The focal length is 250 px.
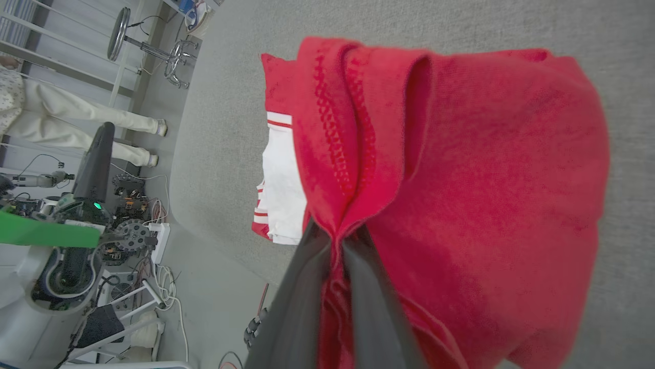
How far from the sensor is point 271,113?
25.6 cm

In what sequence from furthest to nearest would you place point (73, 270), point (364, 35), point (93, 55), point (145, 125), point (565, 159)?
point (93, 55) → point (145, 125) → point (73, 270) → point (364, 35) → point (565, 159)

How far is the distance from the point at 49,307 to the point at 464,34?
437mm

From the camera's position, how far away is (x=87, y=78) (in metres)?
2.468

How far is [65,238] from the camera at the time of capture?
0.219 m

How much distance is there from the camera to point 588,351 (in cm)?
11.5

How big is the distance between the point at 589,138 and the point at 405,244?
97 mm

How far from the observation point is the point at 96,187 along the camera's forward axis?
24.9 cm

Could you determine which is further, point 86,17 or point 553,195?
point 86,17

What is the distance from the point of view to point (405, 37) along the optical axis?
0.195m

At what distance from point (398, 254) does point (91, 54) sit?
357.9 centimetres

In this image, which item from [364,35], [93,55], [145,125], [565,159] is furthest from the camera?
[93,55]

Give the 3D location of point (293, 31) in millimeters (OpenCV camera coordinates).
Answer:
(-38, -179, 293)

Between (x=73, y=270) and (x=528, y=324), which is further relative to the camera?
(x=73, y=270)

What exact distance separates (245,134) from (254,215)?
0.107 meters

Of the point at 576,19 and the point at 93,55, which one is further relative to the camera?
the point at 93,55

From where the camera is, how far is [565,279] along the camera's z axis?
0.115 m

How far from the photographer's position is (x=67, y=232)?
8.63 inches

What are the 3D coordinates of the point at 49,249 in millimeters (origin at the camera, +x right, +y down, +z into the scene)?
(-260, 62, 223)

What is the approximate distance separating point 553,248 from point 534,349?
52 mm

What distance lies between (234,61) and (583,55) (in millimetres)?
395

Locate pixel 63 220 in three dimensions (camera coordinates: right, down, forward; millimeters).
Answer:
(-253, 36, 231)

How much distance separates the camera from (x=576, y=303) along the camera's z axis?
115 mm
